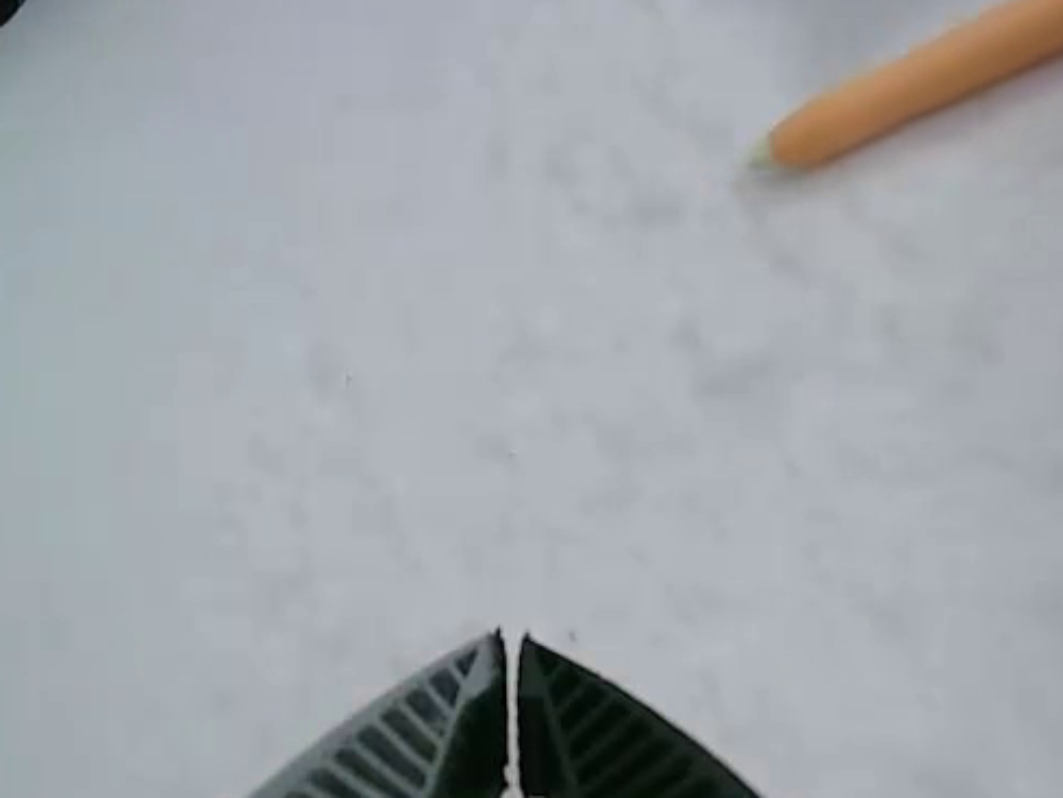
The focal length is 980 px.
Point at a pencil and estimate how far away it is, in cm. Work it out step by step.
Pixel: (951, 53)
Edges: (985, 12), (1015, 74)
Apparent size = sqrt((1015 - 985)^2 + (74 - 12)^2) = 69 px
Physical size ≈ 1.2 cm
Distance = focal length * physical size / apparent size = 980 * 1.2 / 69 = 17.0 cm
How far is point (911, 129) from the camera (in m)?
0.179
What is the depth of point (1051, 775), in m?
0.132
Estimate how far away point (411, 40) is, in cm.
27.6
